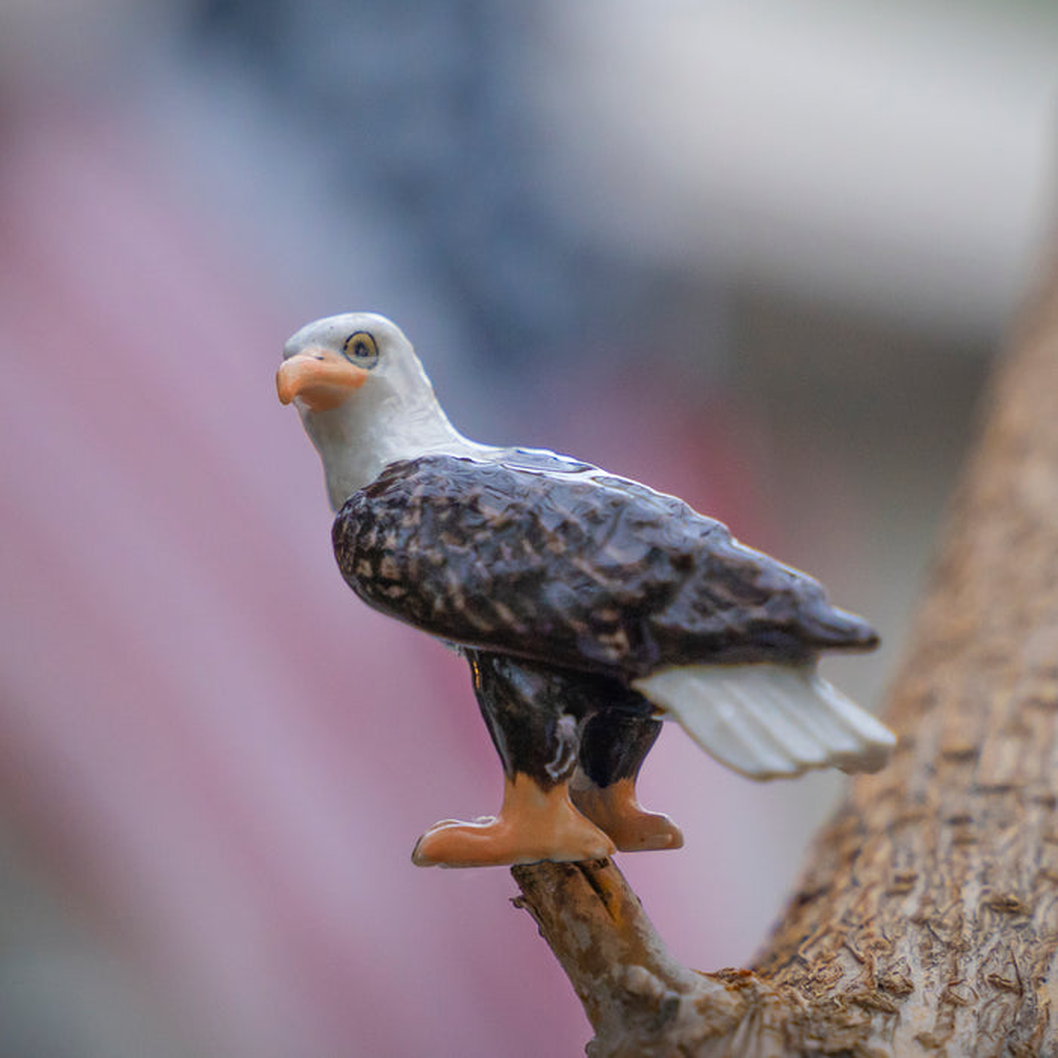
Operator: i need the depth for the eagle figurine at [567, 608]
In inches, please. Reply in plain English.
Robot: The distance from the camera to the eagle figurine at [567, 608] is 5.1 inches.
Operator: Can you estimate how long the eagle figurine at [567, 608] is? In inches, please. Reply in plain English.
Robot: Lengthwise, the eagle figurine at [567, 608] comes in at around 2.2 inches.
